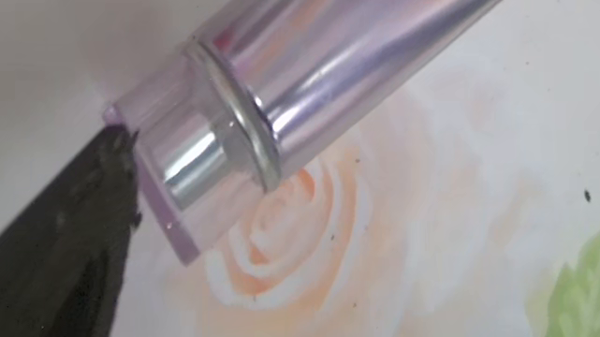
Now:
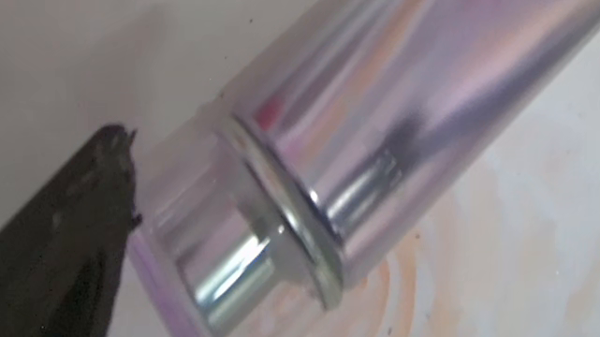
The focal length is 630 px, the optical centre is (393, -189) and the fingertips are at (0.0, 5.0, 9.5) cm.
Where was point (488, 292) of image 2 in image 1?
[419, 212]
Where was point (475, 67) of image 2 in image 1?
[402, 17]
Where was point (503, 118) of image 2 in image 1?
[422, 56]
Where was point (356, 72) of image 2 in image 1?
[297, 11]
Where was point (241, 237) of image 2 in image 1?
[201, 131]
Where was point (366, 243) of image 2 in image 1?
[300, 141]
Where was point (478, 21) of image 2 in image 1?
out of view
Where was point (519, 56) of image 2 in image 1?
[439, 9]
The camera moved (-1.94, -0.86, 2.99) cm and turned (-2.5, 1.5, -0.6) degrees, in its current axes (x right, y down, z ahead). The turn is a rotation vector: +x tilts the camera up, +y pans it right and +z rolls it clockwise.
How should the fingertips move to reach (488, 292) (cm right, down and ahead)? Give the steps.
Same point in image 1: (419, 212)
Lens distortion: small
Corrected for the turn = (419, 212) rotated by (2.5, -1.5, 0.6) degrees = (398, 174)
Shift in y = 174 - 292 = -118 px
Pixels from centre = 174 - (-189) = 363 px
Depth = (focal length * move down - pixels from centre * move ahead) / shift = (630 * (-0.86) - 363 * 2.99) / (-118) = (-541.8 - 1085.37) / (-118) = -1627.17 / (-118) = 13.8 cm
Right of the camera ≈ 2.1 cm
Down from the camera ≈ 9.9 cm
From the fingertips = (right, down, depth) - fingertips = (2.1, 9.9, 13.8) - (0.0, 5.0, 9.5) = (2.1, 4.9, 4.3) cm
Between the fingers? no
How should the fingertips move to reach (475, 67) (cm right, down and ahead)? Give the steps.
Same point in image 1: (402, 17)
Lens distortion: small
Corrected for the turn = (402, 17) rotated by (2.5, -1.5, 0.6) degrees = (384, -13)
Shift in x = 384 - 475 = -91 px
Pixels from centre = 384 - 393 = -9 px
Depth = (focal length * move right - pixels from centre * move ahead) / shift = (630 * (-1.94) - (-9) * 2.99) / (-91) = (-1222.2 - (-26.91)) / (-91) = -1195.29 / (-91) = 13.1 cm
Right of the camera ≈ 1.7 cm
Down from the camera ≈ 5.0 cm
From the fingertips = (right, down, depth) - fingertips = (1.7, 5.0, 13.1) - (0.0, 5.0, 9.5) = (1.7, 0.0, 3.6) cm
Between the fingers? no
